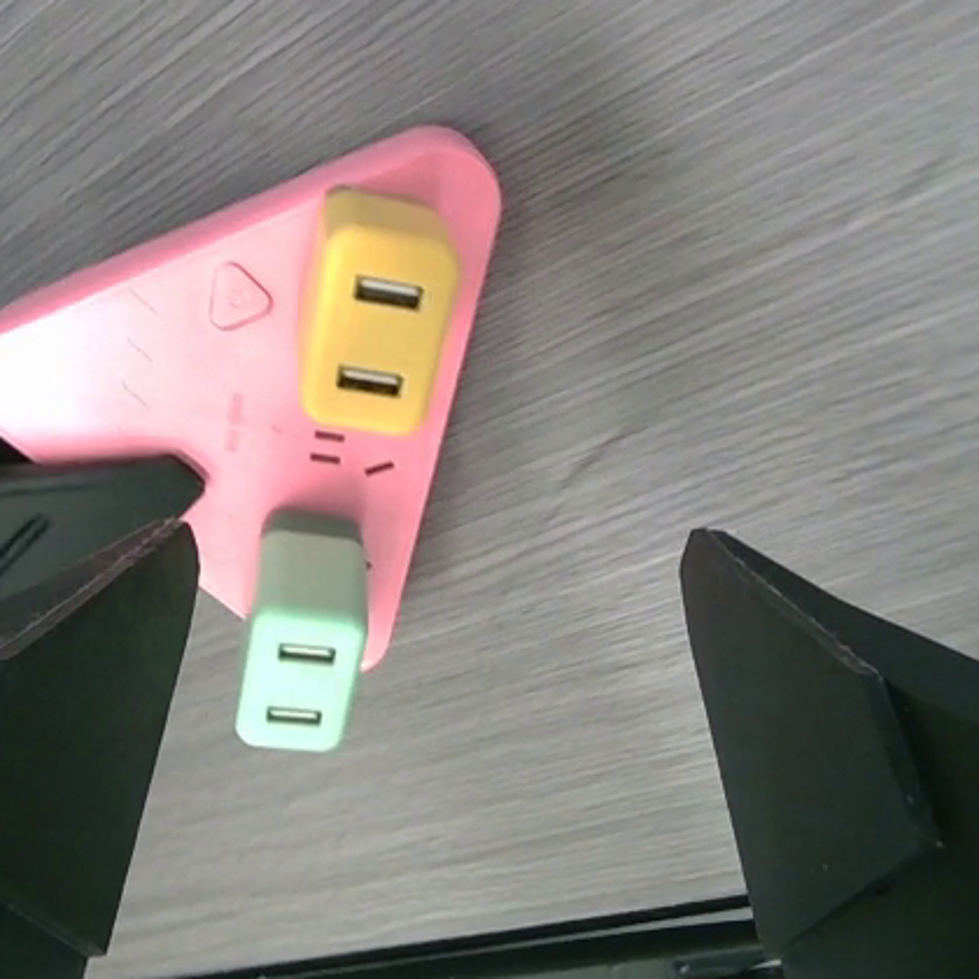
[request] hey, quick one: which side does the green plug at (311, 616) need to scoot toward to be centred horizontally in the picture?
[reply] right
[request] is the green plug at (311, 616) less than 10 mm across
[reply] No
[request] I need the image direction: is the green plug at (311, 616) up or down from the yellow plug at (383, 278) in this shot?
[reply] down
